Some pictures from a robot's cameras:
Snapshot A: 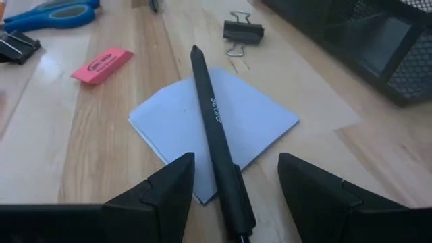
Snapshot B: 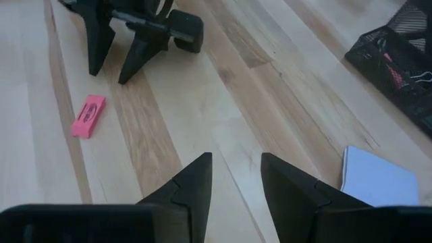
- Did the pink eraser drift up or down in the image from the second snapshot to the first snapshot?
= up
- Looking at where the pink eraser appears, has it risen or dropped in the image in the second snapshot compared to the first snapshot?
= dropped
